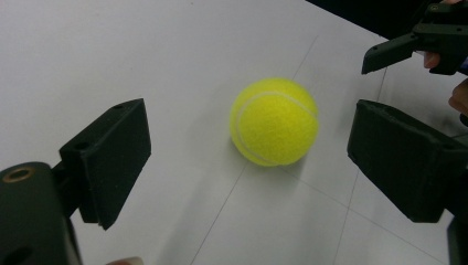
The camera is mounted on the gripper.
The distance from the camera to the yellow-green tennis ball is 0.156 m.
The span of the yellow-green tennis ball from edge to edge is 0.061 m.
